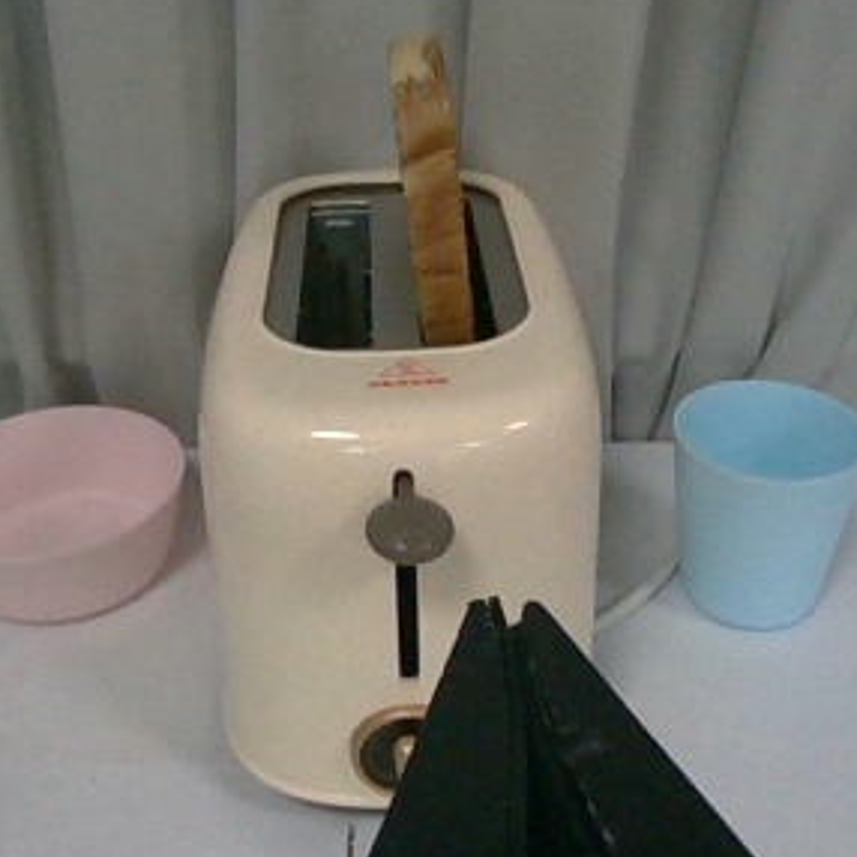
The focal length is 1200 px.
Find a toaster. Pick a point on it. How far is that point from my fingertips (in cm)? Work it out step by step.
Where the fingertips would meet: pixel (454, 624), depth ≈ 10.0 cm
Toaster: pixel (391, 477), depth ≈ 34.8 cm
Ahead = object depth - fingertip depth = 34.8 - 10.0 = 24.8 cm
Right of the fingertips ≈ 0.1 cm
Down from the fingertips ≈ 1.3 cm
Distance = sqrt(ahead^2 + right^2 + down^2) = sqrt(24.8^2 + 0.1^2 + 1.3^2) = 24.8 cm
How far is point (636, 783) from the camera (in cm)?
7.5
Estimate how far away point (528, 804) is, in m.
0.077
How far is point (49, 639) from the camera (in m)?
0.503
